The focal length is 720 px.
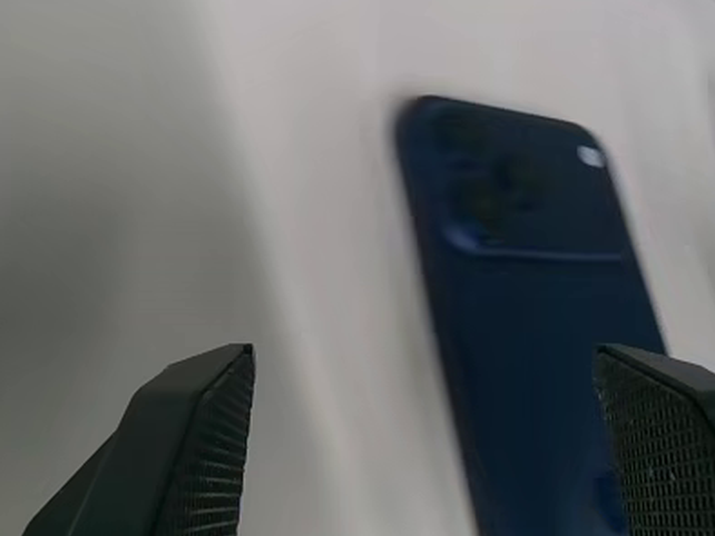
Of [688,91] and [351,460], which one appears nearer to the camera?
[351,460]

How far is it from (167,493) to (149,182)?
0.293ft

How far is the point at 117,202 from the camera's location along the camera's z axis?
136 millimetres

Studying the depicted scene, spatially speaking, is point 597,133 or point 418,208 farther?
point 597,133

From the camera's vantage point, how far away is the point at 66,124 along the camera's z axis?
0.448 feet

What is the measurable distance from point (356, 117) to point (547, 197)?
2.23 inches

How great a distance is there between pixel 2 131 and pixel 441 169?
9.7 cm

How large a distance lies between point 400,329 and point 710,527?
0.097 metres

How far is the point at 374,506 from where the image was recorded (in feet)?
0.471

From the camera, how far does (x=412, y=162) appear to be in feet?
0.570

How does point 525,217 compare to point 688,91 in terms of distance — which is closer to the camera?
point 525,217

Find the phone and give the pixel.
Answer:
(541, 340)

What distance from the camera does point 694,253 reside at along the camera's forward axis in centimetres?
25.0

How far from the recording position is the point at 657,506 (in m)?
0.081

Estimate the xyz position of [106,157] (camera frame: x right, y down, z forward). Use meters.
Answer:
(-0.049, -0.021, 0.139)

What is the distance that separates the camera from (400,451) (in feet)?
0.495

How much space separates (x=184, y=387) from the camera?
0.076 metres

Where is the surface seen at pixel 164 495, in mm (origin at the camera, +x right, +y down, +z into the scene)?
(-18, 21, 64)
